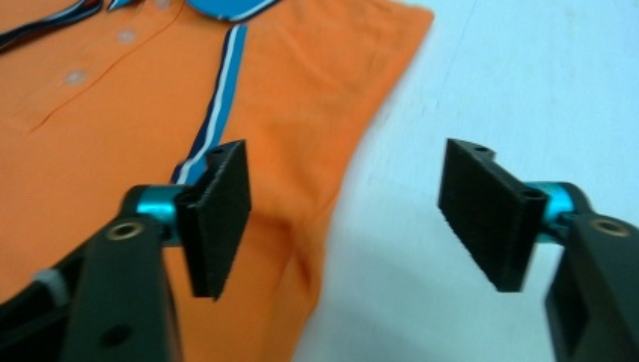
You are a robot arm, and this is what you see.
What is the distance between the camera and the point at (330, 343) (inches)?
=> The camera is 5 inches from the point at (330, 343).
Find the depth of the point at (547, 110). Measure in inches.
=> Roughly 7 inches from the viewpoint.
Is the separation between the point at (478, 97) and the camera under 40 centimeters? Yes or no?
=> Yes
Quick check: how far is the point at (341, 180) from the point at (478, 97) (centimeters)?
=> About 10 centimeters, straight-line.
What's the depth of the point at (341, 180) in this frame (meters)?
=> The point at (341, 180) sits about 0.16 meters away.
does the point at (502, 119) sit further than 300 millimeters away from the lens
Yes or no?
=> No
